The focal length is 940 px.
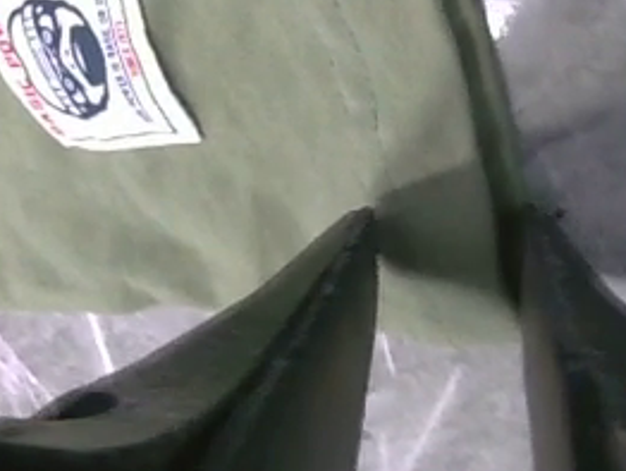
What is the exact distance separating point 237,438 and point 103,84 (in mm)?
113

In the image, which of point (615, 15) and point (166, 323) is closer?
point (615, 15)

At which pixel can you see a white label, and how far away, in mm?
(80,37), 169 mm

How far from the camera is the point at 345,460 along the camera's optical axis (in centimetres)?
12.0

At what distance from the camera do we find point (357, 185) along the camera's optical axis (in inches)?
6.25

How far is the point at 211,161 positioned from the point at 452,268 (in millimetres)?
47

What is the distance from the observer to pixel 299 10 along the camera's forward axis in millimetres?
144

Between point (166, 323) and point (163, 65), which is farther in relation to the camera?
point (166, 323)

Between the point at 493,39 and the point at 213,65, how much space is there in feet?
0.16

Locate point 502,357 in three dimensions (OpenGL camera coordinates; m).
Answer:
(0.034, -0.022, -0.168)

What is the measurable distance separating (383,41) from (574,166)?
0.112 feet

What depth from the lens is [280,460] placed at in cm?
8.3

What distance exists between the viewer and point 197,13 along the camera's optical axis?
0.512ft

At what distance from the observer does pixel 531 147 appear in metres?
0.14

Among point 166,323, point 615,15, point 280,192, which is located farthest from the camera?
point 166,323

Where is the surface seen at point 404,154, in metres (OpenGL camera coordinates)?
(0.015, 0.013, -0.149)

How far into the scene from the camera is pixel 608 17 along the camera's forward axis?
0.393 ft

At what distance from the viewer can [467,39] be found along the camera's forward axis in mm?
132
